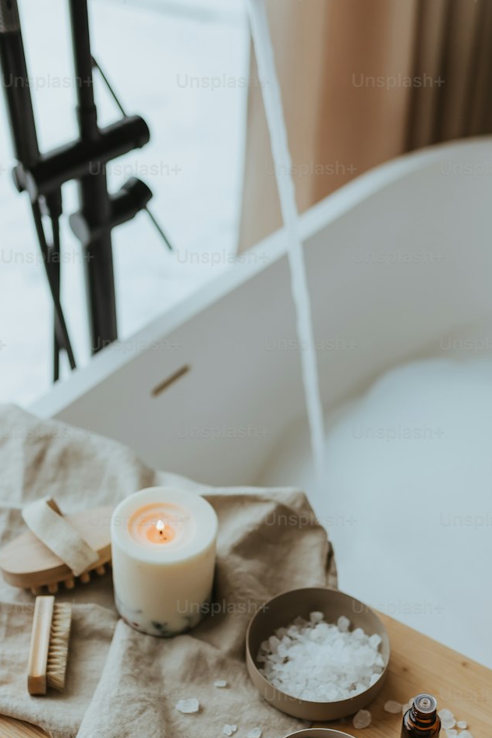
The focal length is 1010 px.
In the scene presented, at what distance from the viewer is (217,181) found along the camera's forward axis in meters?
3.18

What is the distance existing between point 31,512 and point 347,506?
755 millimetres

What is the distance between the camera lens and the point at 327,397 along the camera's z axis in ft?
6.57

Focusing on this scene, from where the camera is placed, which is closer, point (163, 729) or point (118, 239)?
point (163, 729)

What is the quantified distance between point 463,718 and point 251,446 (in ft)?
3.07

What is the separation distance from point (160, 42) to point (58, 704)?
2773mm

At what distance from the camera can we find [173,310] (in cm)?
154

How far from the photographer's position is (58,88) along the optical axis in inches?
124

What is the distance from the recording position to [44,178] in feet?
4.04

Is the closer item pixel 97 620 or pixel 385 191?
pixel 97 620

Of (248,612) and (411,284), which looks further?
(411,284)

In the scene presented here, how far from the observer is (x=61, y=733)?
88 cm

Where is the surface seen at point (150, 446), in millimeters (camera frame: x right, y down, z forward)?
(-145, 118, 1530)

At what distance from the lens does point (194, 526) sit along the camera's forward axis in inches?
38.5

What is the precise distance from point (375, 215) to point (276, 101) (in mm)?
657

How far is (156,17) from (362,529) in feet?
7.45

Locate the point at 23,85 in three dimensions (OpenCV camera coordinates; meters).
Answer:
(-0.26, -0.33, 1.18)

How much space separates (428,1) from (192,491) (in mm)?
1680

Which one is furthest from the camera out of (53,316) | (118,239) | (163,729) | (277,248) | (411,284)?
(118,239)

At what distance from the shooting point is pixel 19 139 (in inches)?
47.9

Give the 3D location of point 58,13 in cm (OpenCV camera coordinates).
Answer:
(-57, -108, 309)

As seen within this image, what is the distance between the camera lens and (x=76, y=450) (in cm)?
117

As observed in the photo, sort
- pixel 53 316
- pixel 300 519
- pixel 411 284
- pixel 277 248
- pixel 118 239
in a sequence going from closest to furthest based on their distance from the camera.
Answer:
pixel 300 519 < pixel 53 316 < pixel 277 248 < pixel 411 284 < pixel 118 239
